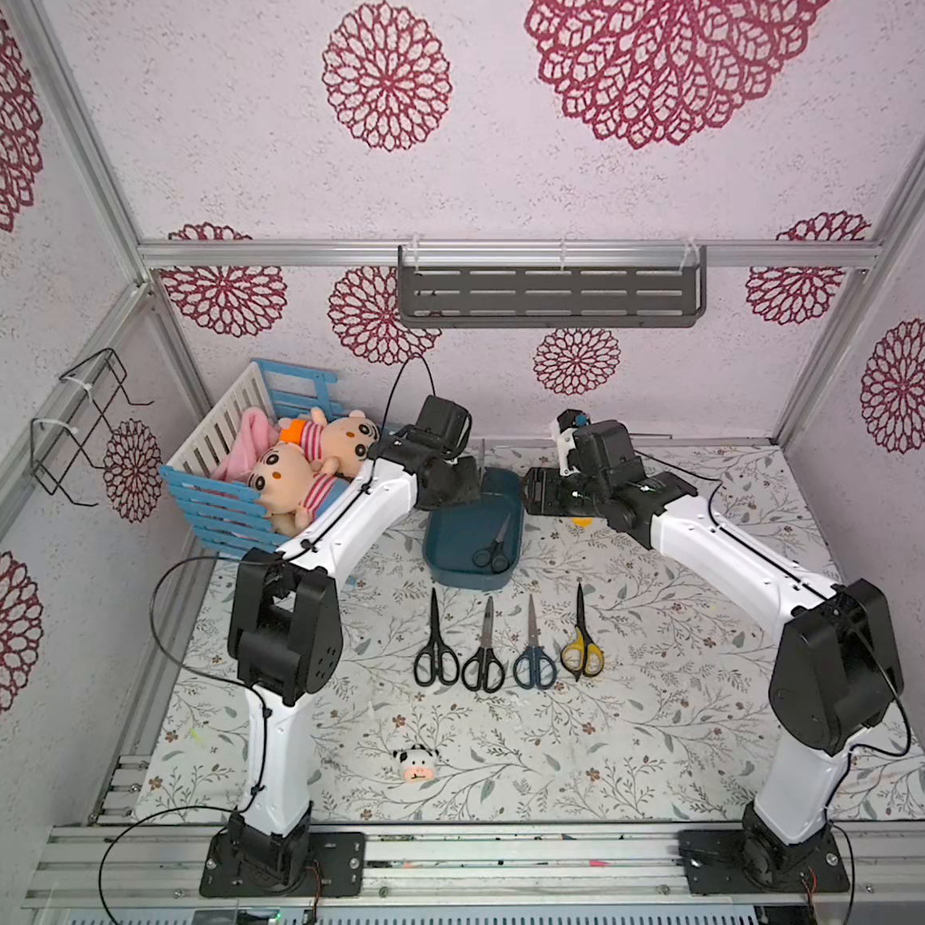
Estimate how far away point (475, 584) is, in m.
1.020
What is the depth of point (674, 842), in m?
0.787
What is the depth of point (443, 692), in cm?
90.8
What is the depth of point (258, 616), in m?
0.543
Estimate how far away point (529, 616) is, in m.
0.987
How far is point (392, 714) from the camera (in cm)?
88.6
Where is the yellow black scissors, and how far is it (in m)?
(581, 655), 0.936 m
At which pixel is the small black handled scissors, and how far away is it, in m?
(499, 562), 1.048 m
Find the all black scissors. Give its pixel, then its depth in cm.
(436, 661), 93.1 cm
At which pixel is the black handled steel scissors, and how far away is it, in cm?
(484, 669), 92.5 cm
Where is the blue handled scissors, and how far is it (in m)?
(535, 666), 0.928 m
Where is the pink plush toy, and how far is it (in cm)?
(259, 436), 105.9 cm
